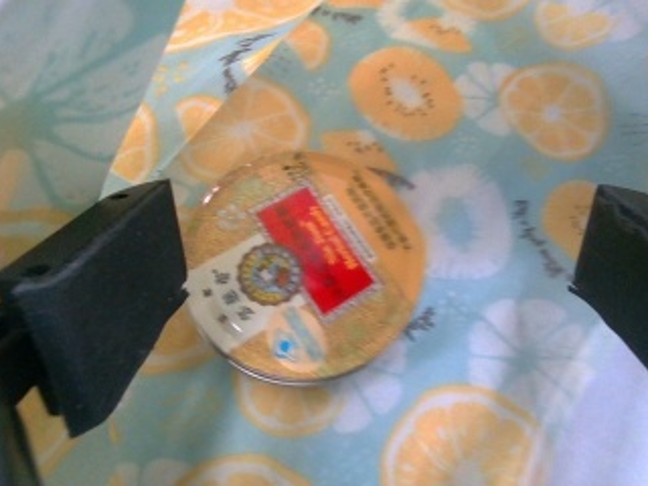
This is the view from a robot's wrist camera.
camera distance: pixel (642, 237) less than pixel (580, 460)? Yes
hey which is further back, pixel (286, 65) or pixel (69, 389)
Answer in a sentence. It would be pixel (286, 65).
What depth would a depth sensor at the camera report for pixel (393, 308)? I need it in inches. Tell me briefly. Around 4.9 in.
